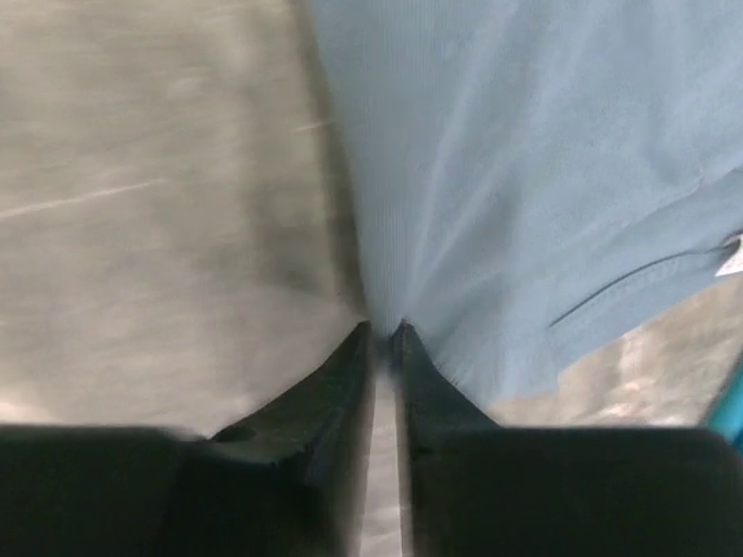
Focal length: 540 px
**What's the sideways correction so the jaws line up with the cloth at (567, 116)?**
1.9 in right

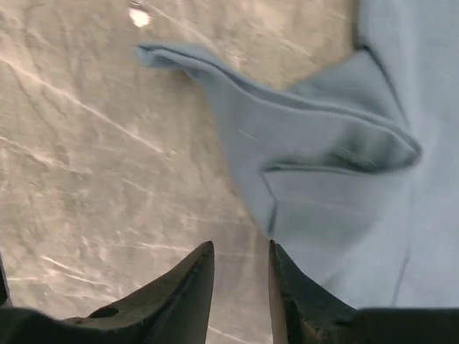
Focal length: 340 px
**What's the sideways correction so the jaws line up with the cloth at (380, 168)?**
2.6 in right

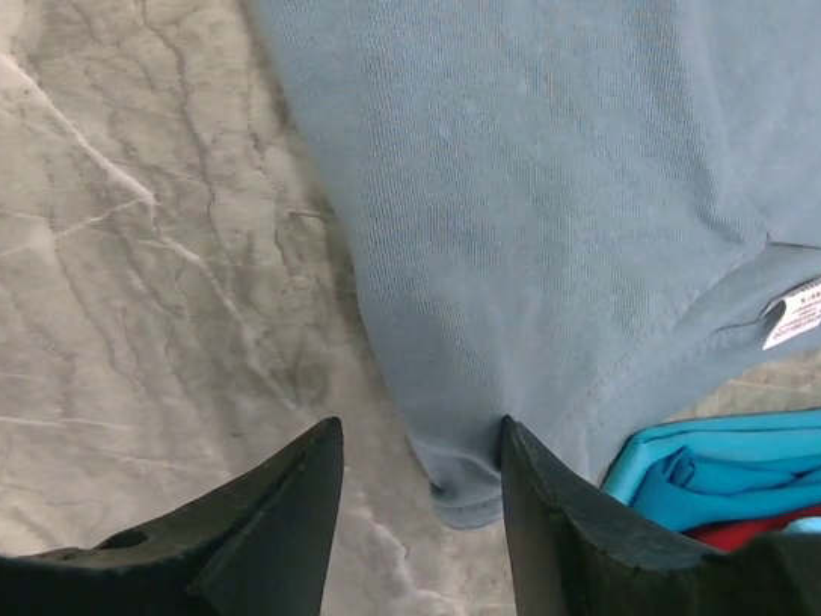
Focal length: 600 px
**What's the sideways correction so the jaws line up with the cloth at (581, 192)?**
1.6 in right

